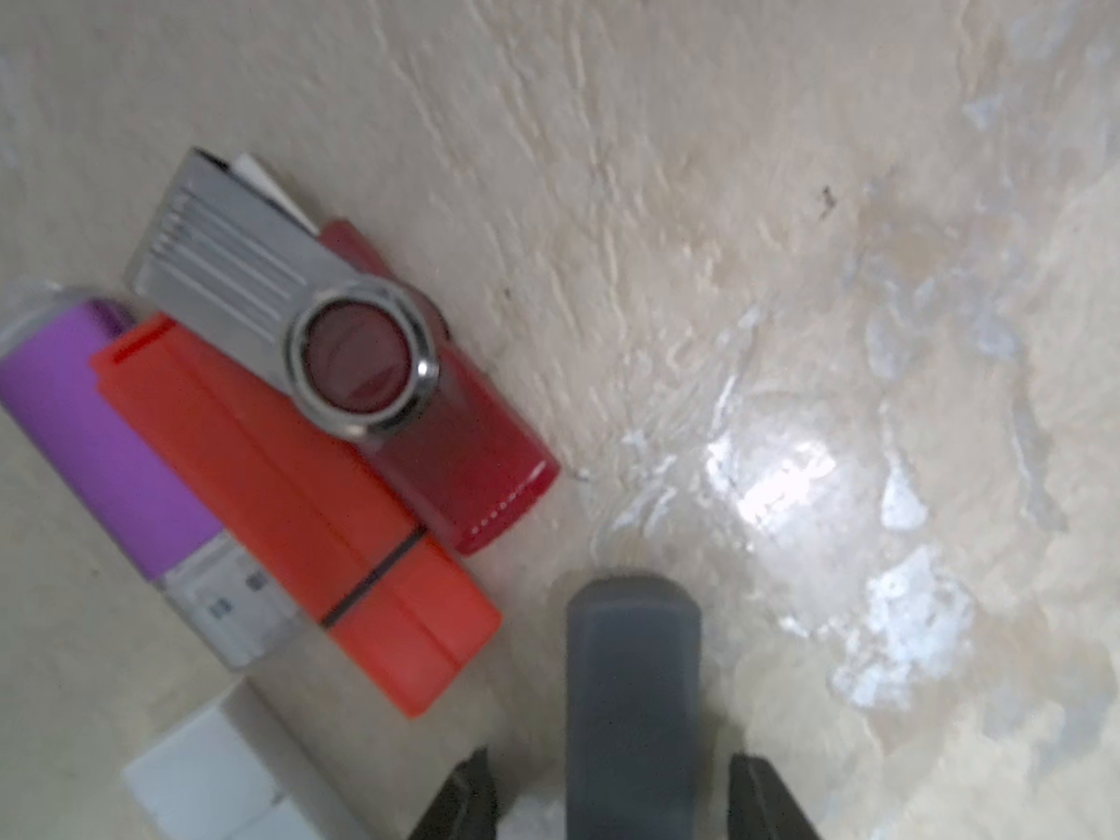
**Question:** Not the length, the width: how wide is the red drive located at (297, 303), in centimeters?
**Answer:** 1.8

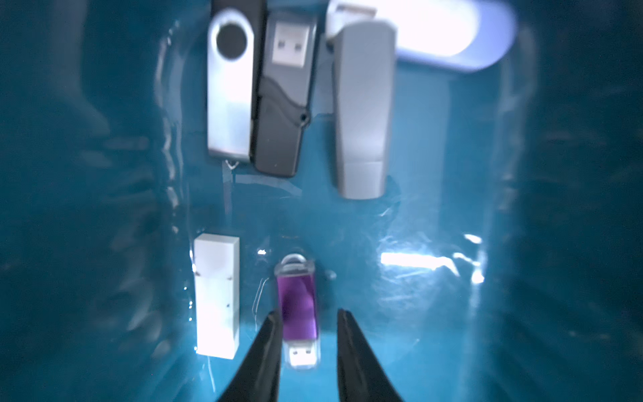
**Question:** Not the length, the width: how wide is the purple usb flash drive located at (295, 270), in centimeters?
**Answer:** 1.5

